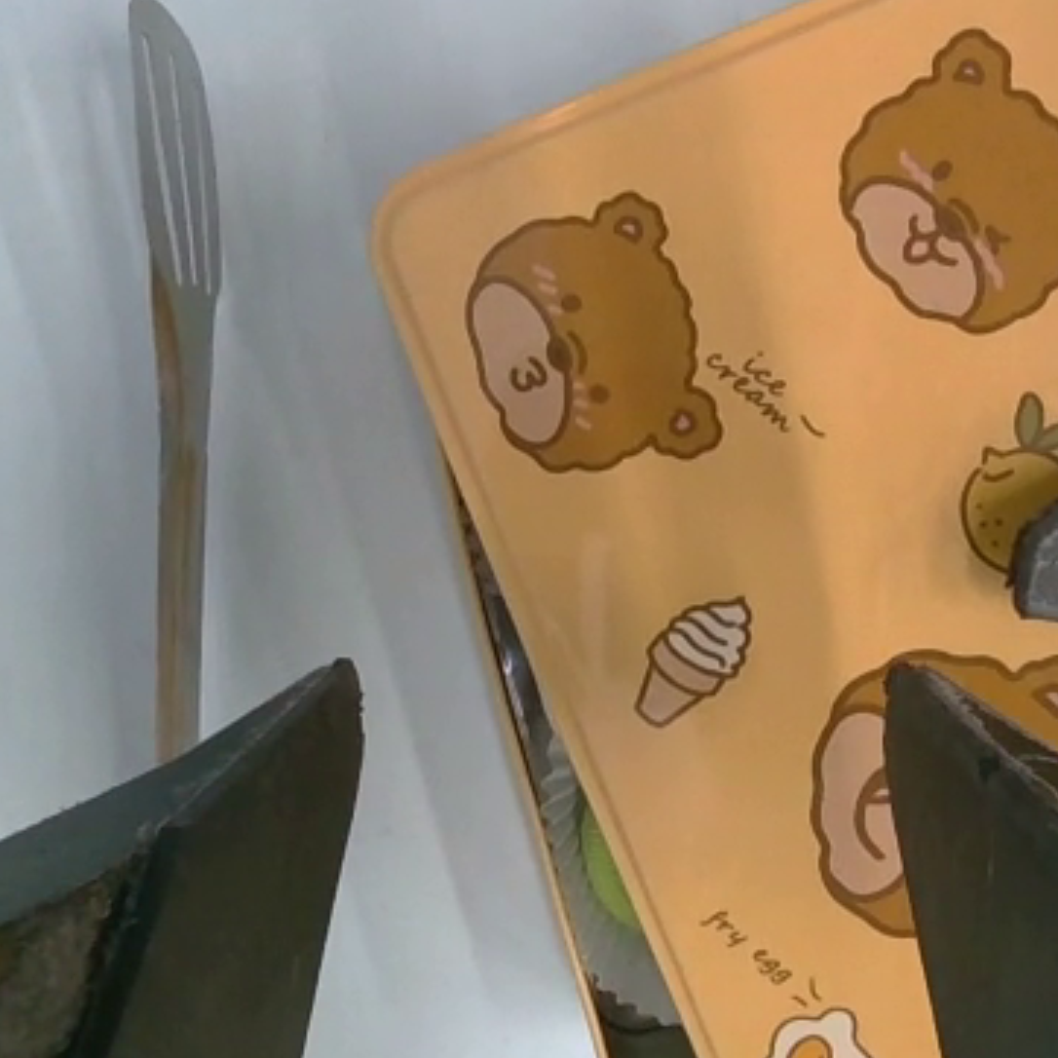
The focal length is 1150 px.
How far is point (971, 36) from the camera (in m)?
0.165
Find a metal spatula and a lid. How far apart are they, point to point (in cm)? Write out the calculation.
Metal spatula: at (170, 92), depth: about 24.1 cm
Lid: at (781, 317), depth: about 17.7 cm
Difference in the image plane: about 13.6 cm
Depth difference = 24.1 - 17.7 = 6.4 cm
Distance = sqrt(difference in the image plane^2 + depth difference^2) = sqrt(13.6^2 + 6.4^2) = 15.0 cm
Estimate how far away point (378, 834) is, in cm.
25.7
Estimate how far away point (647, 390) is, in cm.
18.2
